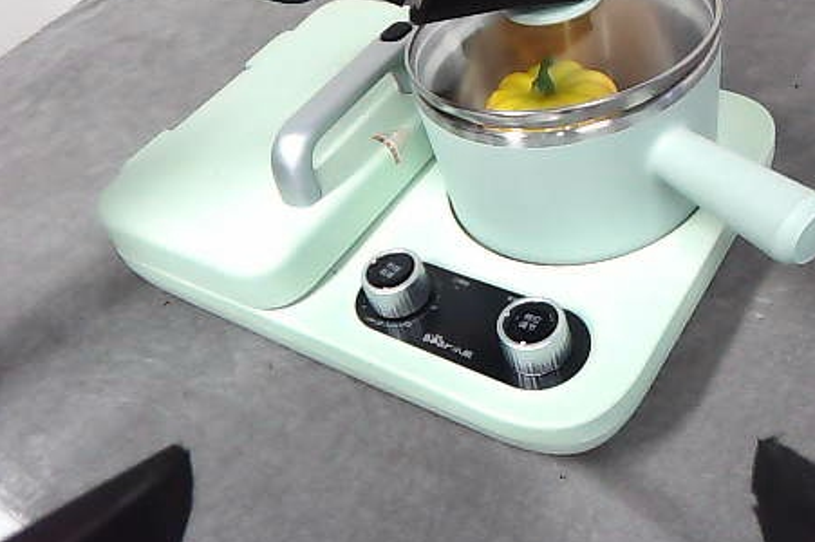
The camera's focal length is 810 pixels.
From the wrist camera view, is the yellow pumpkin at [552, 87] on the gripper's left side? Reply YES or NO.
NO.

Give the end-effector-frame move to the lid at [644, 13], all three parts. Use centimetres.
Right 9.1 cm; up 4.5 cm; forward 34.2 cm.

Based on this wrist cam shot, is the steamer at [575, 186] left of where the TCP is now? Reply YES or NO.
NO.

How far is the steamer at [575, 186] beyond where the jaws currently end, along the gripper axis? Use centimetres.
26.7 cm.

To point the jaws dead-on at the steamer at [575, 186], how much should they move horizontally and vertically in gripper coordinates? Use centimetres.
Right 4.9 cm; down 2.8 cm.

